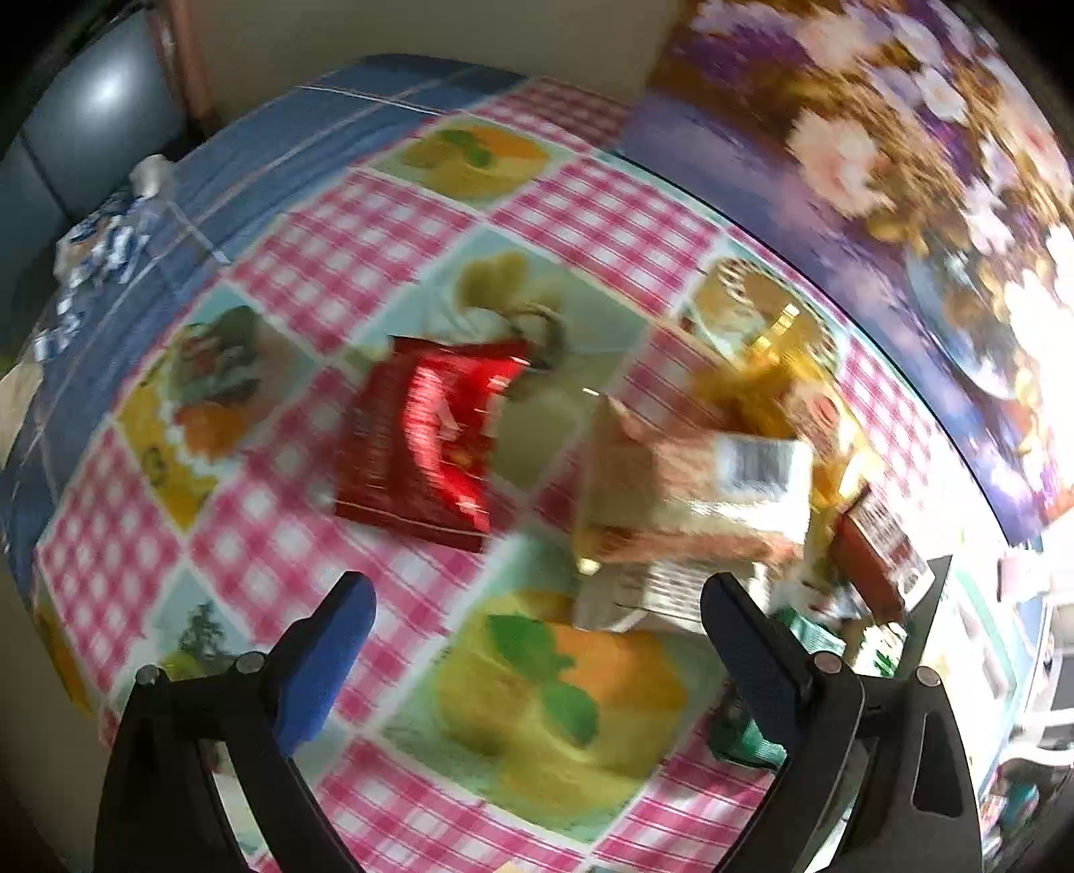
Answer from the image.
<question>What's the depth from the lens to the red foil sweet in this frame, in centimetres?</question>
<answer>In this image, the depth of the red foil sweet is roughly 13.8 cm.</answer>
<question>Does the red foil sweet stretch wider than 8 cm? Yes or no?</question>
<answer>no</answer>
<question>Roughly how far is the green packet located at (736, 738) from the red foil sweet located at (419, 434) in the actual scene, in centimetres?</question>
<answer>Going straight from the green packet located at (736, 738) to the red foil sweet located at (419, 434) covers 17.7 cm.</answer>
